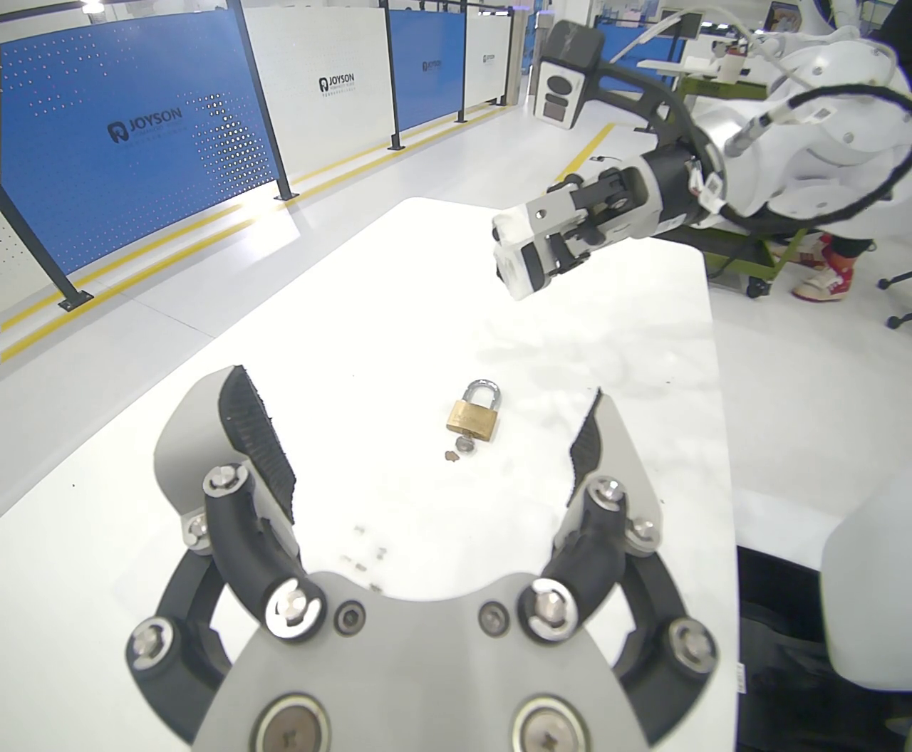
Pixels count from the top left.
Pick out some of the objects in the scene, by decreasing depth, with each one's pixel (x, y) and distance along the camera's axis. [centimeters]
- white partition panel: [487, 39]; 378.8 cm
- blue partition panel: [428, 47]; 310.0 cm
- white partition panel: [325, 74]; 233.8 cm
- green metal cart: [722, 250]; 152.2 cm
- blue partition panel: [112, 135]; 147.5 cm
- green metal cart: [687, 85]; 118.8 cm
- brass padlock: [467, 418]; 33.6 cm

